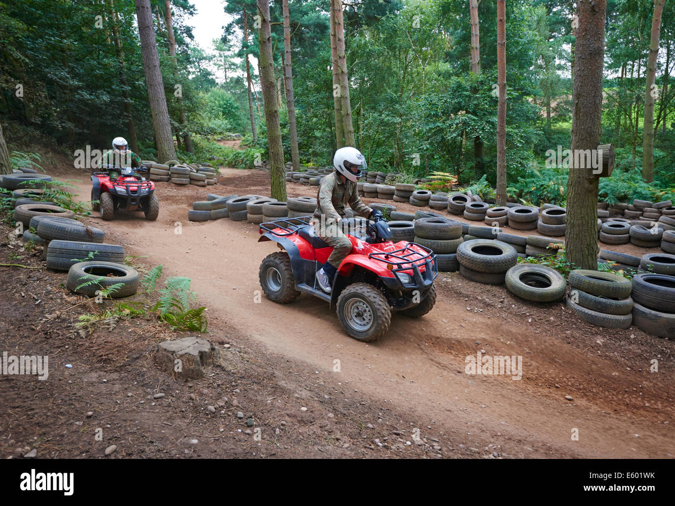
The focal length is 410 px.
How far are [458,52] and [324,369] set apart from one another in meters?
22.2

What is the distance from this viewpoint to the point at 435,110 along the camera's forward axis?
1728cm

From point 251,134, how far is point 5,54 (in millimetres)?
22328

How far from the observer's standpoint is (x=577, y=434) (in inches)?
152

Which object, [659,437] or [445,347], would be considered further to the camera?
[445,347]

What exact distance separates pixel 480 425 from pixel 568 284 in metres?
3.93

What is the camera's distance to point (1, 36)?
1383cm

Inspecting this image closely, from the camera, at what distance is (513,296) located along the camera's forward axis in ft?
21.7

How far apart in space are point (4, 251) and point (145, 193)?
15.1 feet

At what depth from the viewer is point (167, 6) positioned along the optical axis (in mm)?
25407

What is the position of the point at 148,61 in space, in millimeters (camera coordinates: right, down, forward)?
(-8083, -8208, 17407)

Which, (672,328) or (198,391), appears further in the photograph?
(672,328)

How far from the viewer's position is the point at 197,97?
24.6m

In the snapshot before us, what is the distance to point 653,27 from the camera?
14968 mm

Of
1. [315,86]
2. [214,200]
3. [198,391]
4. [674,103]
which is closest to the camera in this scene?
[198,391]

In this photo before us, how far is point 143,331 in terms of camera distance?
13.6ft

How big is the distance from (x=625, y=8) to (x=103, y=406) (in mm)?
25474

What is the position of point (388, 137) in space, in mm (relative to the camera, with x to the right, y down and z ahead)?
(2592, -5852, 20609)

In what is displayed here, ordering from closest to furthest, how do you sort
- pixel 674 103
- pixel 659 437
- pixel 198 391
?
1. pixel 198 391
2. pixel 659 437
3. pixel 674 103

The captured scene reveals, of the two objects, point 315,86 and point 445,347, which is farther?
point 315,86

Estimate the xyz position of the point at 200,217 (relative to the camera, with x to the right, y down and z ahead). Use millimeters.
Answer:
(-3663, -960, 10836)

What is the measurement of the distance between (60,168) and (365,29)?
688 inches

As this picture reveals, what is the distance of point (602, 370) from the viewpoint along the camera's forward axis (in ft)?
16.9
